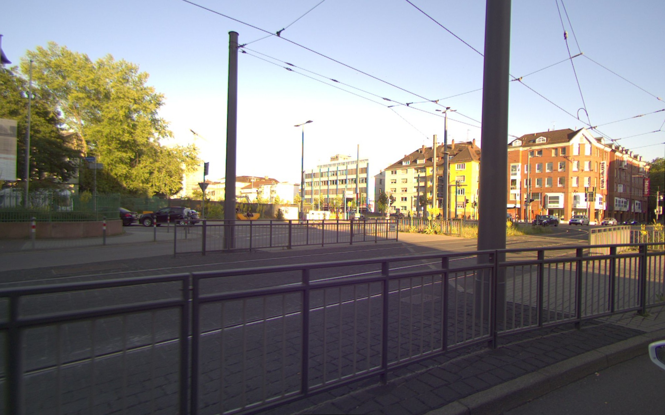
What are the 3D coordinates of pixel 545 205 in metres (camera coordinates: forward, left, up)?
(76.70, -47.35, 0.86)

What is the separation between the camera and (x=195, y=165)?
5703 centimetres

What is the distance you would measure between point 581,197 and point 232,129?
8189 centimetres

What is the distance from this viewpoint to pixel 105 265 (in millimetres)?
7342

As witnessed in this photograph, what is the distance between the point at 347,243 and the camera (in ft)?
41.4

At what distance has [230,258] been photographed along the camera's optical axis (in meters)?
8.90

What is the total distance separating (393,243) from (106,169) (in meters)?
49.5

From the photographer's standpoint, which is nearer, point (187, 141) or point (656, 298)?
point (656, 298)

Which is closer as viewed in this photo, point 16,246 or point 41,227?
point 16,246

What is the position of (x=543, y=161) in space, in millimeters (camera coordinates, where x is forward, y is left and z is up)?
(77027, -47063, 10518)

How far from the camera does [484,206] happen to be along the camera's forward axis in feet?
14.3

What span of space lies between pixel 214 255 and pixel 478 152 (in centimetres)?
721

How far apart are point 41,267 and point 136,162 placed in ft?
169

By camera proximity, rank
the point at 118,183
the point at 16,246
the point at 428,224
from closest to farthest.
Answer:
1. the point at 16,246
2. the point at 428,224
3. the point at 118,183

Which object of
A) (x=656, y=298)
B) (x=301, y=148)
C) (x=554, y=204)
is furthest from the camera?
(x=554, y=204)

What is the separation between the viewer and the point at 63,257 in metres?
8.86

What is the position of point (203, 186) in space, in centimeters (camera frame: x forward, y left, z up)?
(1807, 699, 117)

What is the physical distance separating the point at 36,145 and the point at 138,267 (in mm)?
45918

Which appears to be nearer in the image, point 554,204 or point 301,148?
point 301,148

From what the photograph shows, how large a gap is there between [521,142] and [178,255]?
87031 millimetres

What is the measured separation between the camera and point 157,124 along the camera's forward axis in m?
55.2

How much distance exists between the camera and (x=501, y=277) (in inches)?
268

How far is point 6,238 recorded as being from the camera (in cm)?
1216
